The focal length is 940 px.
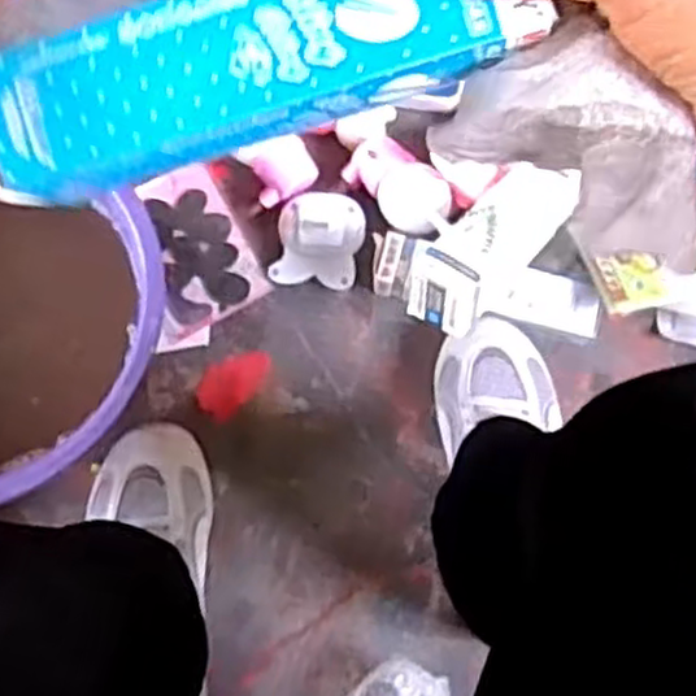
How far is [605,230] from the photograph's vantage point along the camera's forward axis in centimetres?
33.3

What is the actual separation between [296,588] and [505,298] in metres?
0.286

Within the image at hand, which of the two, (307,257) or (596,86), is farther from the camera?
(307,257)

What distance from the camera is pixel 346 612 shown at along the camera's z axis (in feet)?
2.471

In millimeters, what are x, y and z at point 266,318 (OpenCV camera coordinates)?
(-69, -26, 796)

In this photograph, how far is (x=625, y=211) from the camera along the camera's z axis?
1.062 feet

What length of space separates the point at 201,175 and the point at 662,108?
585 millimetres

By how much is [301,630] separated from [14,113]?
1.818 ft

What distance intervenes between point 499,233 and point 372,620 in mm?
319

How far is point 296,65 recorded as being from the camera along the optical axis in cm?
27.9

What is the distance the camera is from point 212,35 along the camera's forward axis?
28.1 centimetres

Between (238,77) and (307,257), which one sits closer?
(238,77)

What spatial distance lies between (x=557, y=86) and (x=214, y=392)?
1.809 ft

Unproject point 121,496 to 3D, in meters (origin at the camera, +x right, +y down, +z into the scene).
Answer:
(-0.172, 0.112, 0.729)

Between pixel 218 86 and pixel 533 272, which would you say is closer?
pixel 218 86

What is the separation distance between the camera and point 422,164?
30.31 inches

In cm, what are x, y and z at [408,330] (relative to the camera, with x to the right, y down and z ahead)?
(5.1, -1.6, 79.1)

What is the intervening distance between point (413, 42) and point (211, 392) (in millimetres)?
547

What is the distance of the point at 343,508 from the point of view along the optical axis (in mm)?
777

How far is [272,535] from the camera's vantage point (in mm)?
774

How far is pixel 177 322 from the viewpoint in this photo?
0.792 m
